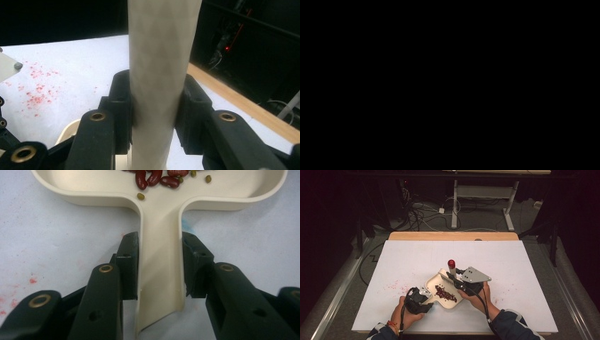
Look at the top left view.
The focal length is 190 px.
Measured point to point, pixel (145, 68) and the pale brush handle near (163, 63) are 0.3 inches apart.
Seen from the camera, the pale brush handle near (163, 63) lies at a depth of 2.8 inches.
Pixel (151, 153) and pixel (244, 143) differ in depth, and the closer of them is pixel (244, 143).
Pixel (142, 119) is at a depth of 3.5 inches.
Pixel (183, 117) has a depth from the camera of 3.3 inches.
